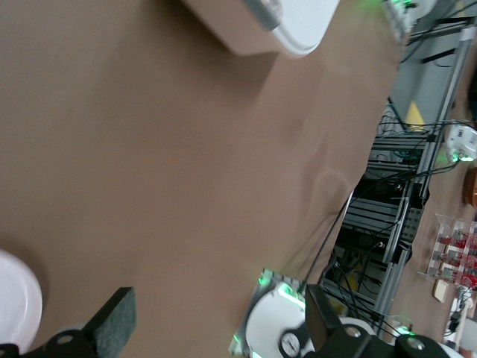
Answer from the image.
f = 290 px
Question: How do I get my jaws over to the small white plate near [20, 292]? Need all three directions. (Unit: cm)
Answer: left by 26.7 cm, down by 9.3 cm and forward by 18.8 cm

